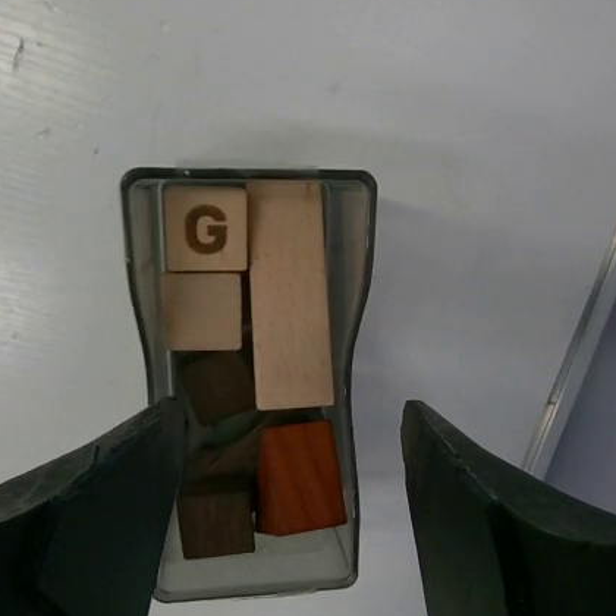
The reddish-brown block at (298, 467) measures 3.2 cm across.
The span of the tan plank at (286, 210) from edge to edge is 2.8 cm.
The range from the camera to the reddish-brown block at (298, 467) is 22.5 cm.
Measured along its longest side, the tan plank at (286, 210) is about 8.5 cm.
From the viewpoint of this photo, the tan plank at (286, 210) is 21.7 cm away.
Along the camera's viewing axis, the dark brown block at (214, 506) is 22.8 cm out.
